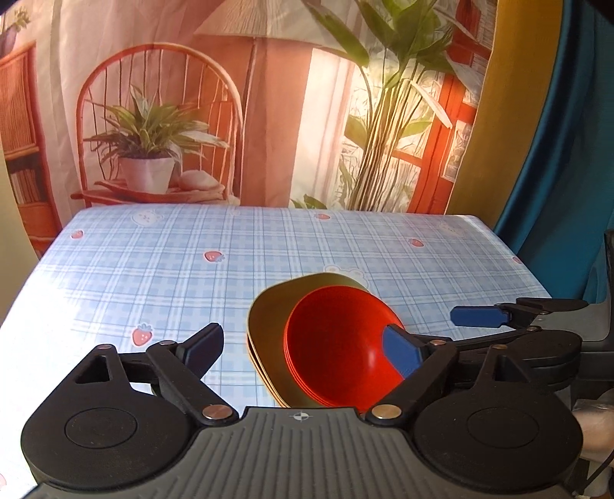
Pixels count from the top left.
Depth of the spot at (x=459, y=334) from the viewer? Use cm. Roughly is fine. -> Roughly 32 centimeters.
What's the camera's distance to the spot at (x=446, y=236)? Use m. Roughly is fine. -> Roughly 0.51 meters from the viewpoint.
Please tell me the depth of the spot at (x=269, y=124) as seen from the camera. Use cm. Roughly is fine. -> 49 centimeters or so.
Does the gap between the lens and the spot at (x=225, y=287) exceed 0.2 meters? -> Yes
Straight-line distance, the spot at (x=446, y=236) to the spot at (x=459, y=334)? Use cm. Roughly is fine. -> Approximately 24 centimeters.
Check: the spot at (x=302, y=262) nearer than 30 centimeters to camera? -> No
